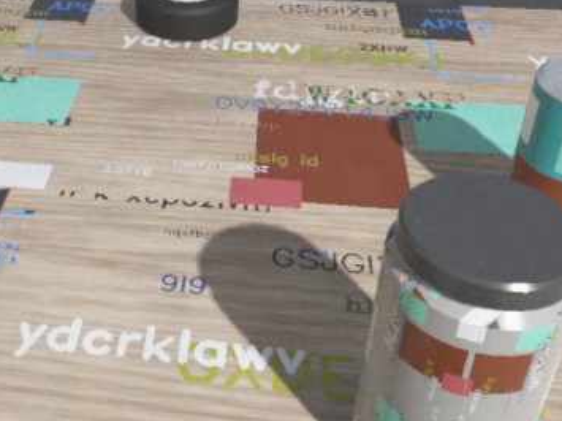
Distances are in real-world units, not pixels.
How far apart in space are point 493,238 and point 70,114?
42.5 cm

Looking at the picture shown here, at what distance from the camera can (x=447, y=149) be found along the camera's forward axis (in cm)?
69.4

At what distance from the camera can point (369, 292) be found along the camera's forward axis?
22.17 inches

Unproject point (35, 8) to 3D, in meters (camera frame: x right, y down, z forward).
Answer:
(-0.255, -0.210, 0.844)

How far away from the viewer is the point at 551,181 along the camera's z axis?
566mm

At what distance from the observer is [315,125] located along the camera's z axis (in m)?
0.708

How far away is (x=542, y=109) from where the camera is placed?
21.62 inches

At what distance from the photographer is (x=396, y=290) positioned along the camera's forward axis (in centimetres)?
38.2

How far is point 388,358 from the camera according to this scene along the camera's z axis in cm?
40.4

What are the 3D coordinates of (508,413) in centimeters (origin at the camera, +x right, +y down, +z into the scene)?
(9.6, 8.6, 39.7)

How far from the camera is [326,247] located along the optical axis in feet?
1.943
